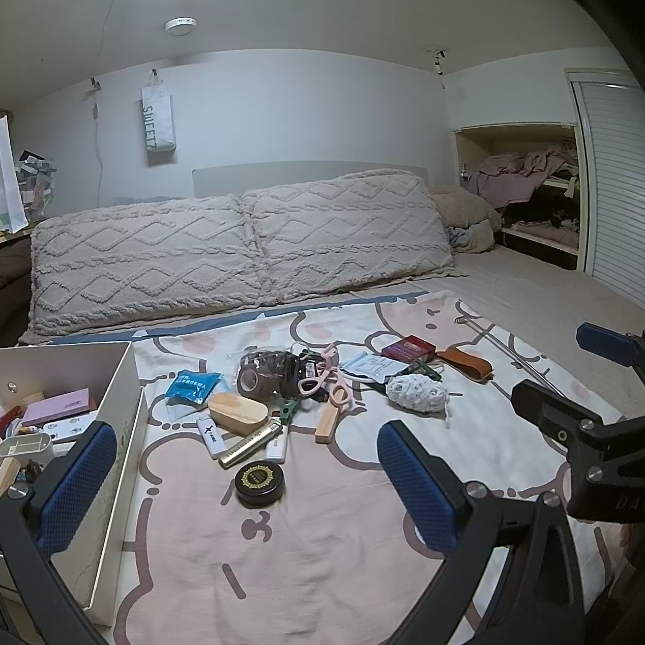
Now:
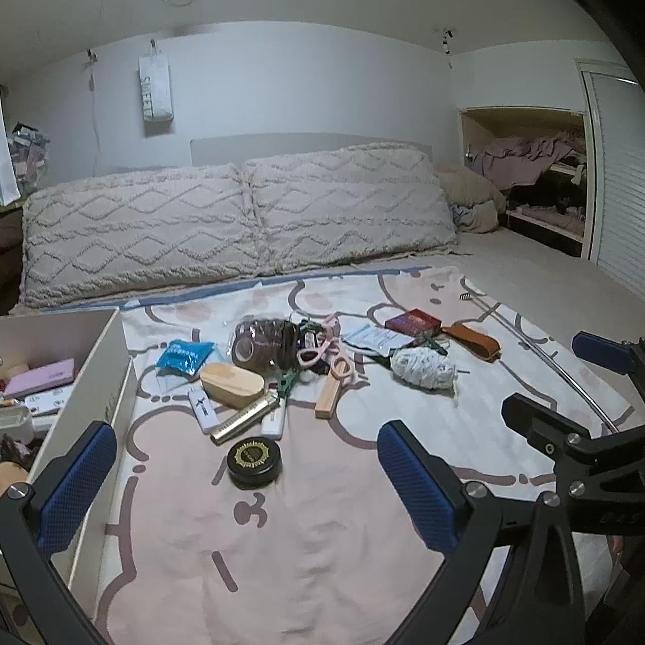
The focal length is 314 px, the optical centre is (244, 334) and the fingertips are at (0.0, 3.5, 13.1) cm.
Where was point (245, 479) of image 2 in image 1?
[251, 499]
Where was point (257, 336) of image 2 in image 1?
[260, 368]
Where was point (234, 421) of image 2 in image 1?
[240, 447]
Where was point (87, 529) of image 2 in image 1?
[107, 546]
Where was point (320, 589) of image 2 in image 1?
[320, 595]
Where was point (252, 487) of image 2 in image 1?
[257, 506]
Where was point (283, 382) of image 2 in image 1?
[285, 410]
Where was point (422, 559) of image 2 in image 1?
[416, 565]
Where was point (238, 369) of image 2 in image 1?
[243, 398]
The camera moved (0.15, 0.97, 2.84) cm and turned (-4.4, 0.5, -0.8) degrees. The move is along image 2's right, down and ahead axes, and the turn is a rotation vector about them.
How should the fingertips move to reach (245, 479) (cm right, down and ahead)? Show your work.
In image 1: (251, 499)
Lens distortion: too large to triangulate
Depth ≈ 24.5 cm
Right of the camera ≈ 0.1 cm
Down from the camera ≈ 12.2 cm
Offset = (right, down, depth) − fingertips = (0.1, 12.2, 24.5) − (0.0, 3.5, 13.1) = (0.1, 8.7, 11.4) cm
Between the fingers? no
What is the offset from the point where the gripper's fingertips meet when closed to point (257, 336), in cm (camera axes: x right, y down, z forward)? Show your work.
In image 1: (260, 368)
Lens distortion: small
Corrected for the turn = (260, 368) rotated by (4.4, -0.5, 0.8) degrees = (257, 344)
Disparity in y = 344 − 336 = 8 px, too small to triangulate
Depth ≈ 36.9 cm
Right of the camera = (x − centre x) × depth ÷ focal length = (257 − 244) × 36.9 ÷ 314 = 1.5 cm
Down from the camera = (y − centre y) × depth ÷ focal length = (336 − 334) × 36.9 ÷ 314 = 0.2 cm
Offset = (right, down, depth) − fingertips = (1.5, 0.2, 36.9) − (0.0, 3.5, 13.1) = (1.5, -3.3, 23.8) cm
Between the fingers? no
